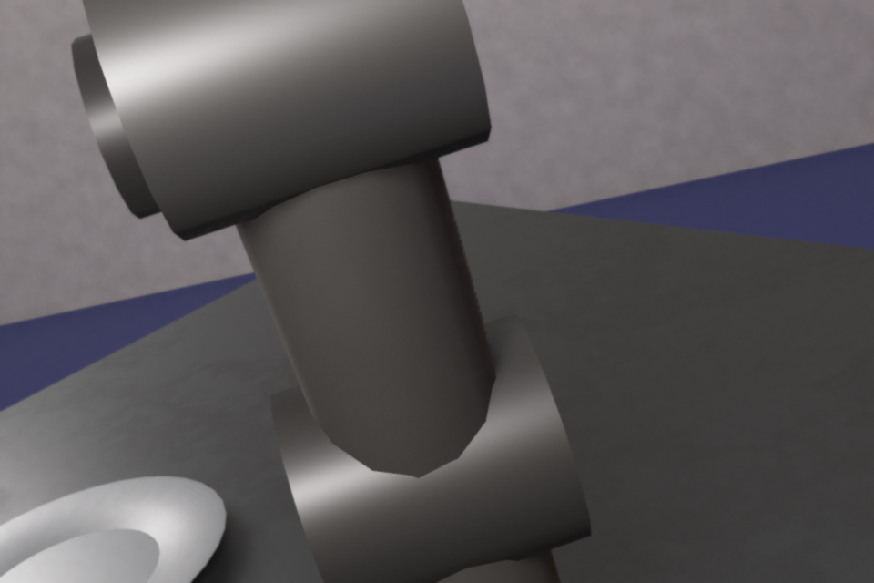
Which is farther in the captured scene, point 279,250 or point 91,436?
point 91,436

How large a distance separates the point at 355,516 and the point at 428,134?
0.534ft

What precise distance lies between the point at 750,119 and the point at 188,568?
110.42 inches

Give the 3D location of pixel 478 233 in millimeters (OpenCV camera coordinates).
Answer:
(40, -56, 1310)

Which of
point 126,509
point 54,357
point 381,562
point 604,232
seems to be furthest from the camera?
point 54,357

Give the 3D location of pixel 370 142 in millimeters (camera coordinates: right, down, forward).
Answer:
(-20, -45, 413)

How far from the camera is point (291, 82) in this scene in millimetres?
393

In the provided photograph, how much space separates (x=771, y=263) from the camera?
1044mm

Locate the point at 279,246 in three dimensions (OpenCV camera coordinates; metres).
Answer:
(-0.052, -0.015, 0.447)

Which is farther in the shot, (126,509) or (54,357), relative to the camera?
(54,357)

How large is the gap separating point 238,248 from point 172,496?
295.1 centimetres

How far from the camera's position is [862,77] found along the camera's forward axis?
3.318m

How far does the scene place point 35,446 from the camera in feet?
3.740

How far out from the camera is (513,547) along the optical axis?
1.735ft

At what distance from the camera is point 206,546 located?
0.863m

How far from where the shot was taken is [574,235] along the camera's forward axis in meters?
1.228

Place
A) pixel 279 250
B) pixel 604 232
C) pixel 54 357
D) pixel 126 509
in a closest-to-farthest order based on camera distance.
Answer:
pixel 279 250 < pixel 126 509 < pixel 604 232 < pixel 54 357

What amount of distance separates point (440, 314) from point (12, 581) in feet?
1.840

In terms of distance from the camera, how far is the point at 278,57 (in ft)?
1.284

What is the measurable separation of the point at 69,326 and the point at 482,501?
3.575 m

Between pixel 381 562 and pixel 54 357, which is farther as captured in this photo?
pixel 54 357

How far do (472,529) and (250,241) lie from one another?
0.473ft

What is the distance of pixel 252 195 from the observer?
0.417 m
